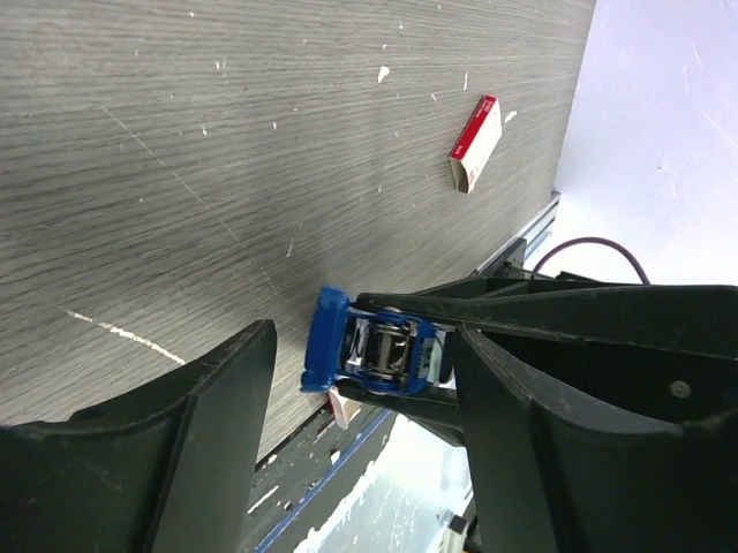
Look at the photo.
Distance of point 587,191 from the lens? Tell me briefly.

The image puts point 587,191 at a depth of 729 millimeters.

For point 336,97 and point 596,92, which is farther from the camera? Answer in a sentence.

In this photo, of point 336,97 and point 596,92, the more distant one is point 596,92.

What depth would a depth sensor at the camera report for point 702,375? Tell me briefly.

Along the camera's viewing axis, point 702,375 is 146 millimeters out.

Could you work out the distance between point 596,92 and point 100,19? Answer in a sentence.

The segment joining point 596,92 and point 100,19 has a length of 702 millimeters.

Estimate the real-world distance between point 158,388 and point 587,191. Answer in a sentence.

In the real scene, point 158,388 and point 587,191 are separated by 771 millimeters, point to point.

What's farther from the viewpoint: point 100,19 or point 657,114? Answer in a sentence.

Between point 100,19 and point 657,114, the greater distance from the camera belongs to point 657,114.

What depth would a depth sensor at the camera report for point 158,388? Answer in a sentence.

Seen from the camera, point 158,388 lies at a depth of 87 millimeters.

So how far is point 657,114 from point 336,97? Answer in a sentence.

Measured point to point, point 657,114 and point 336,97 are 610 millimeters apart.

